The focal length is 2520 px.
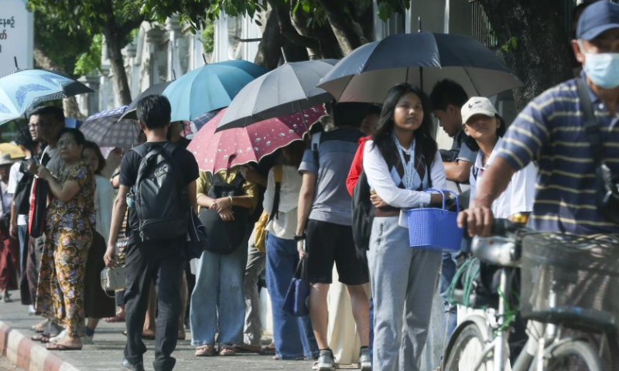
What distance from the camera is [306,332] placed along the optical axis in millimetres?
19859

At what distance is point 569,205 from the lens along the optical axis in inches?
387

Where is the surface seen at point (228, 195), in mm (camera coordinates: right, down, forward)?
(-658, 85, 20547)

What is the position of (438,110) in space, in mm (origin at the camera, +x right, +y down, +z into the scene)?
(844, -489, 16531)

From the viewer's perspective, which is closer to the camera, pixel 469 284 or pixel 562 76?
pixel 469 284

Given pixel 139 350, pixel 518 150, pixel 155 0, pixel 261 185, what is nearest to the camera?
pixel 518 150

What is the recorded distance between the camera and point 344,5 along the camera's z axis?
22.5 meters

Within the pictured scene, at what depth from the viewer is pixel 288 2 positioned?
986 inches

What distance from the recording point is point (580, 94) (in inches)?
384

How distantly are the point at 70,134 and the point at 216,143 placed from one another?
2031 millimetres

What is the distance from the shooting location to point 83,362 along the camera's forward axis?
63.7 ft

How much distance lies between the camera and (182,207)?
55.9 ft

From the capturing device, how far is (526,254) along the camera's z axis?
9.30 metres

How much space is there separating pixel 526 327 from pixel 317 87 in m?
9.00

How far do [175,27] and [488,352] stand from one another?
1441 inches

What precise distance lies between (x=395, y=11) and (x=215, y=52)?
16636mm

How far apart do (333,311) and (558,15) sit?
4.89m

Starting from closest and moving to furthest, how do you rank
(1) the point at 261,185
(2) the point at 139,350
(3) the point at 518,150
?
(3) the point at 518,150 → (2) the point at 139,350 → (1) the point at 261,185

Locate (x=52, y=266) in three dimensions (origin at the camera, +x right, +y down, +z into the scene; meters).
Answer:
(-2.26, 0.71, 22.17)

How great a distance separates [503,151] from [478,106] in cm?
473

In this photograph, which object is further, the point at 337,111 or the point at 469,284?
the point at 337,111

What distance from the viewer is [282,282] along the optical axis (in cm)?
1987

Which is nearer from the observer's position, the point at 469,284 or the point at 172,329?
the point at 469,284
